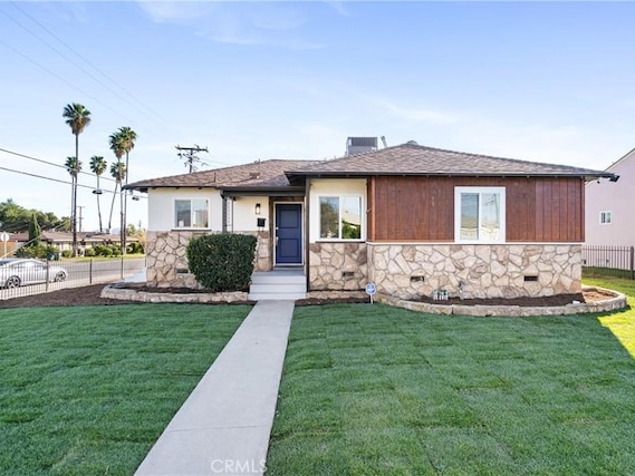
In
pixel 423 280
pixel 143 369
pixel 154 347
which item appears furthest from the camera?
pixel 423 280

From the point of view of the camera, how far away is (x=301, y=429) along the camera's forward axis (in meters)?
3.25

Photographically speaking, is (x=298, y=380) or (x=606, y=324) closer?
(x=298, y=380)

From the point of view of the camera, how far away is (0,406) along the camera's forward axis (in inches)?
150

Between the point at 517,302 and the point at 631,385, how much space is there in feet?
15.8

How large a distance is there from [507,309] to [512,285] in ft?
5.94

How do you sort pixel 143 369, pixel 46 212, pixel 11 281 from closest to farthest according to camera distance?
pixel 143 369 → pixel 11 281 → pixel 46 212

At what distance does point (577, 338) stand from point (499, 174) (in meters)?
4.46

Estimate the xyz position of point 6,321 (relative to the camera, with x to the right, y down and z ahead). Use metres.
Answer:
(-6.73, 1.81, 7.88)

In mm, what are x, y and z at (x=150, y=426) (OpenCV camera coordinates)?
(-1575, 1780, 3395)

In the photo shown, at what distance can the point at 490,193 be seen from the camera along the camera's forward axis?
9243mm

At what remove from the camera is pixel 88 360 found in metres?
5.23

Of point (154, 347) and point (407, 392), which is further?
point (154, 347)

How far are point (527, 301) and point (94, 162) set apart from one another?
45.9 metres

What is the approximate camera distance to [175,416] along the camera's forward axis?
361cm

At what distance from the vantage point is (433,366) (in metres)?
4.70

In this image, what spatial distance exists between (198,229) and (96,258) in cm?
2967

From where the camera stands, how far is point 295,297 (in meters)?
9.90

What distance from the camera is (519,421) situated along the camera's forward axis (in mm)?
3249

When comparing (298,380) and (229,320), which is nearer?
(298,380)

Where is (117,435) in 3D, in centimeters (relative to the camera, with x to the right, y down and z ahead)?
(-179, 178, 324)

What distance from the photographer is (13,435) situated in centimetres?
326

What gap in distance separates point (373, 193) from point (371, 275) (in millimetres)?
2210
